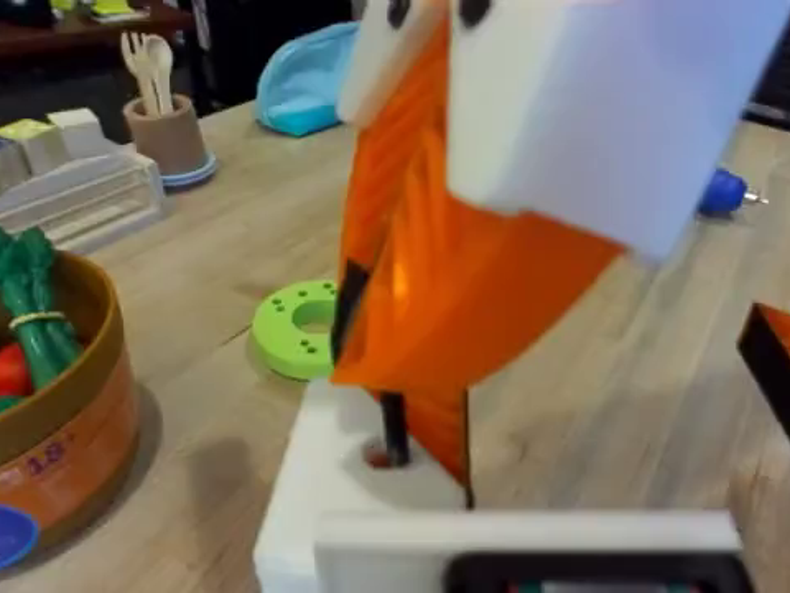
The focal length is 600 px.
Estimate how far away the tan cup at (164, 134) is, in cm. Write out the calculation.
Actual size: about 5.6 cm
Edge pixels: (136, 143), (199, 124)
Apparent size = sqrt((199 - 136)^2 + (143 - 124)^2) = 66 px
Depth = focal length * actual size / apparent size = 600 * 5.6 / 66 = 50.9 cm
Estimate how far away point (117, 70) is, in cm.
234.2
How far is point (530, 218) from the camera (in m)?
0.092
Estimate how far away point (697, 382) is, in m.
0.417
